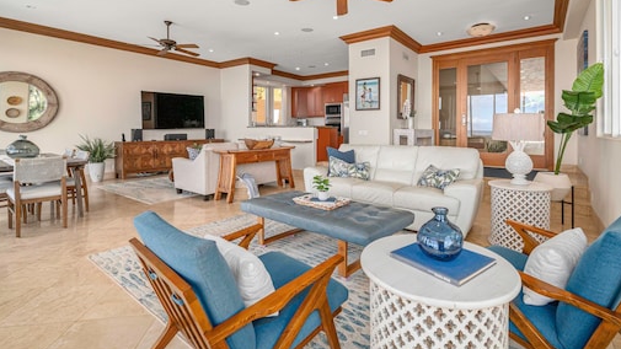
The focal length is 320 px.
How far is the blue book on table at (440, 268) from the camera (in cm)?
121.4
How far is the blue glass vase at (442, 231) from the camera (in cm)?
124.7
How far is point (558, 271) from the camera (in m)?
1.29
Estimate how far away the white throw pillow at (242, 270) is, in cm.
114.1
